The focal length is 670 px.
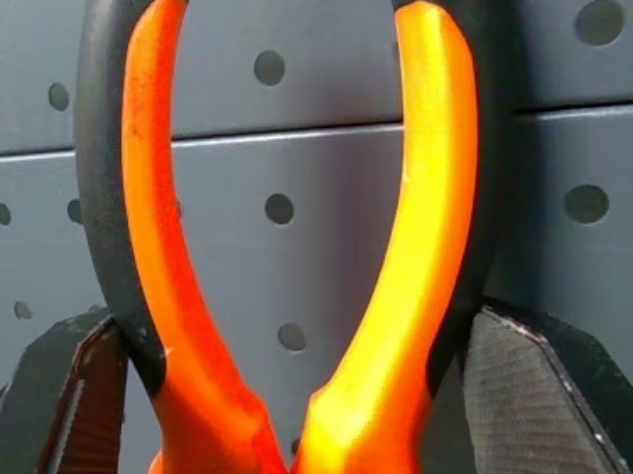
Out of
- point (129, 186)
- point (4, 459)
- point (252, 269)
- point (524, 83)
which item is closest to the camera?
point (4, 459)

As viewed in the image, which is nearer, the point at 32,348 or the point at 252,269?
the point at 32,348

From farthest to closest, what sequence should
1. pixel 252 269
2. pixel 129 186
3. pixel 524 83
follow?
pixel 252 269
pixel 524 83
pixel 129 186

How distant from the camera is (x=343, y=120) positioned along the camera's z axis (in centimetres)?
11.8

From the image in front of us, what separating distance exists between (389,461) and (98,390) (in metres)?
0.039

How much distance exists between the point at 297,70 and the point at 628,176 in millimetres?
55

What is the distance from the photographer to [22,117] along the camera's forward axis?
14.7cm

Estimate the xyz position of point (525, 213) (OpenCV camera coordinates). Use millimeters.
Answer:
(31, -3, 106)

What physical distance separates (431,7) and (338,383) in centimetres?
5.0

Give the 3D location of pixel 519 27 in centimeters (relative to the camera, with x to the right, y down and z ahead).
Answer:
(2.8, -3.0, 10.1)

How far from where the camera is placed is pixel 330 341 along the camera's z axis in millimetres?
130

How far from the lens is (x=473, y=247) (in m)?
0.090

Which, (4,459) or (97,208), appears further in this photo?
(97,208)

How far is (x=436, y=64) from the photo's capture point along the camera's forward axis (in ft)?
0.286

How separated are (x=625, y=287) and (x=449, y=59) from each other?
0.150 ft

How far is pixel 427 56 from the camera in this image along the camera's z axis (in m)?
0.088

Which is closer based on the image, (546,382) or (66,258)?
(546,382)

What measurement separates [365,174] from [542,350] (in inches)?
1.95

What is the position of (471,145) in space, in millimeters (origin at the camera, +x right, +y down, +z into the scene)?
(19, -11, 88)

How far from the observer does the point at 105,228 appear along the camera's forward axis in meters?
0.081

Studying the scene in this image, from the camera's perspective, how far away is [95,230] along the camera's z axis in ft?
0.269

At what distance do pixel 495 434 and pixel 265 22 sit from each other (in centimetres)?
7.9

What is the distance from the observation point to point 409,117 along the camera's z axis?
0.298 feet
